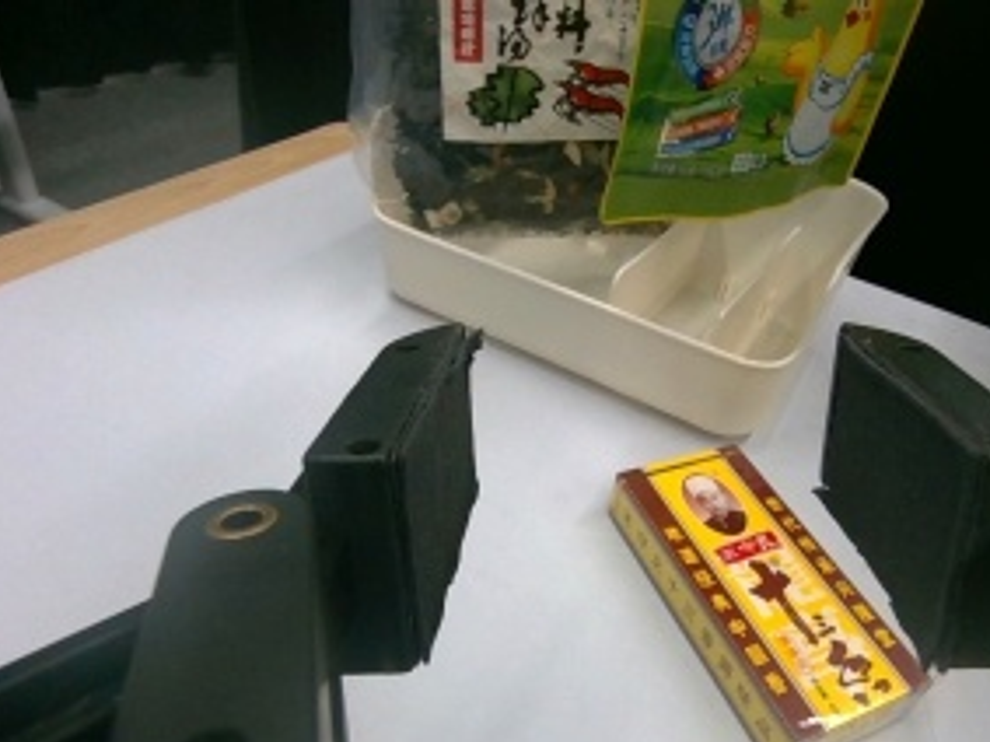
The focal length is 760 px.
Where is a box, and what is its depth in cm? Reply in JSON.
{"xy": [813, 666], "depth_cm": 24.7}
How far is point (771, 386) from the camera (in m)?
0.334
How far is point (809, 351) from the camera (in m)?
0.428
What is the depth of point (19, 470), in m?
0.281
